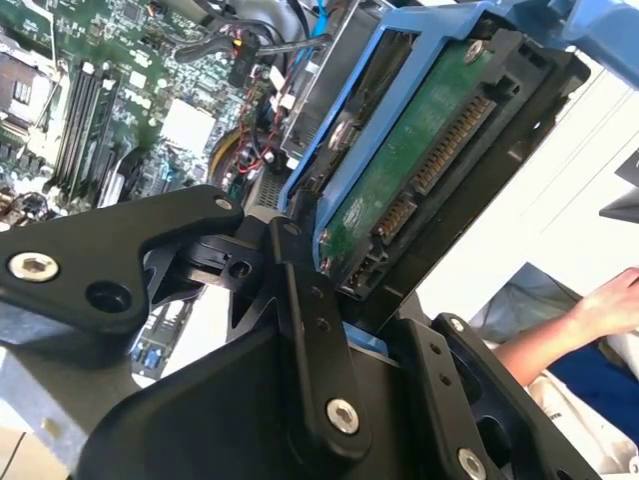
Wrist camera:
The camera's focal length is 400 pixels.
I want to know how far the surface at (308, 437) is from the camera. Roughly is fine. 0.06m
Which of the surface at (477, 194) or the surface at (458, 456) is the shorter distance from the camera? the surface at (458, 456)
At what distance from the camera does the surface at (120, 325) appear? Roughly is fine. 0.06m
